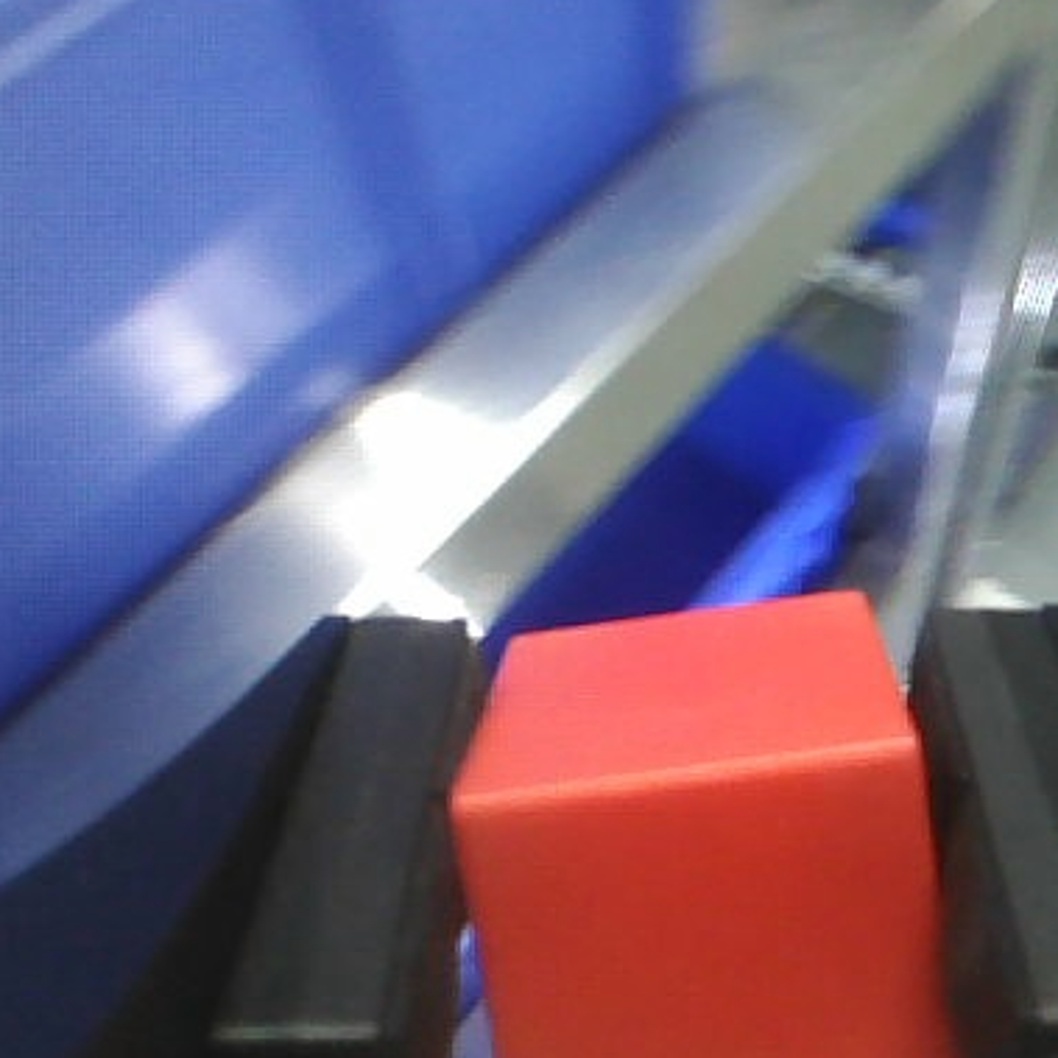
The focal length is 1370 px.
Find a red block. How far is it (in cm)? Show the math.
Pixel: (693, 836)
Edge pixels: (468, 890), (928, 835)
Size in pixels = √((928 − 468)² + (890 − 835)²) = 463 px
Physical size ≈ 3.4 cm
Depth = focal length × physical size ÷ size in pixels = 1370 × 3.4 ÷ 463 = 10.1 cm
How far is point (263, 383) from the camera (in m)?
0.305
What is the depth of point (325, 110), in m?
0.281
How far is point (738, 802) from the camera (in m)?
0.099
